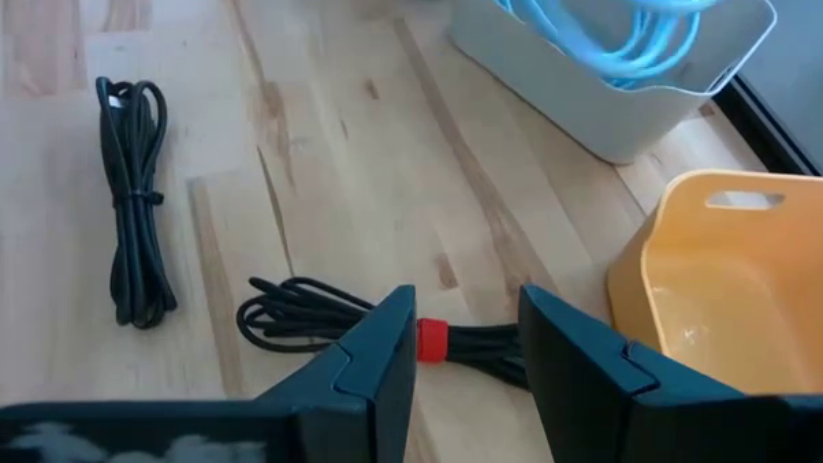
Question for the scene: gripper goes 30 cm ahead in its facing direction — is the yellow plastic bin at (743, 282) still beyond it? Reply YES or NO. NO.
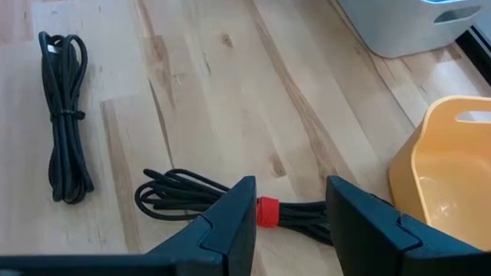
Question for the scene: gripper goes 10 cm ahead in its facing direction — is the yellow plastic bin at (479, 172) still beyond it? Reply YES or NO. YES.
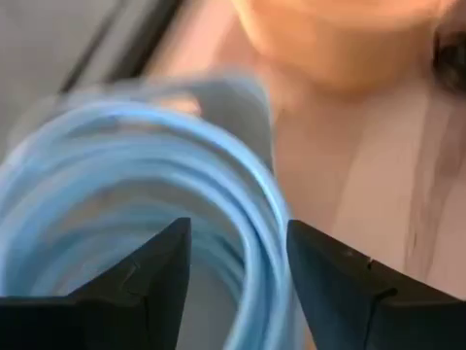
Question for the scene: gripper goes 20 cm ahead in its facing direction — is the yellow bin at (353, 42) still beyond it? Reply YES or NO. NO.
